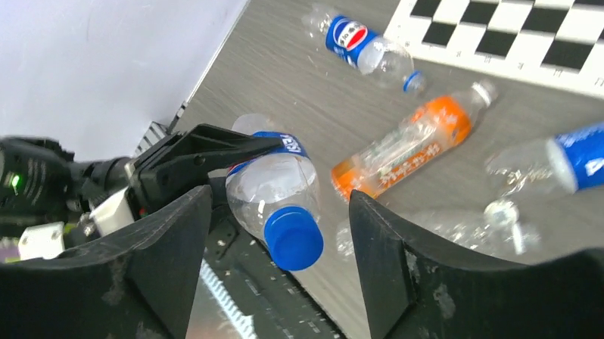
In image coordinates where y increases downward, which object has the bigger y value: the orange bottle @ (437, 127) or the round blue cap @ (291, 231)?
(A) the round blue cap
(B) the orange bottle
A
In image coordinates where x increases rightward, what sign, negative or positive, does the horizontal displacement from the orange bottle @ (437, 127) to the round blue cap @ (291, 231) have?
(A) negative
(B) positive
A
Is the list [the orange bottle @ (437, 127), the round blue cap @ (291, 231)] already sorted by image x from largest to smallest, with x growing rightward?
(A) no
(B) yes
B
From the camera's view, which side of the blue-labelled bottle @ (368, 51), left or right, is nearer to the gripper?
(A) right
(B) left
B
If a gradient fades the image to black at its bottom edge, which of the orange bottle @ (437, 127) or the round blue cap @ (291, 231) would be dimmed more?
(A) the round blue cap
(B) the orange bottle
A
